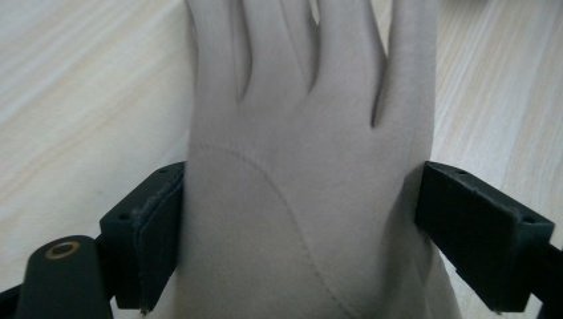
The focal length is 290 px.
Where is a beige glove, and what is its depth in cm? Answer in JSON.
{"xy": [306, 247], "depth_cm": 8.3}
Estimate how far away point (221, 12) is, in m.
0.118
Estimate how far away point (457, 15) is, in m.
0.153
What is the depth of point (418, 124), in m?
0.100
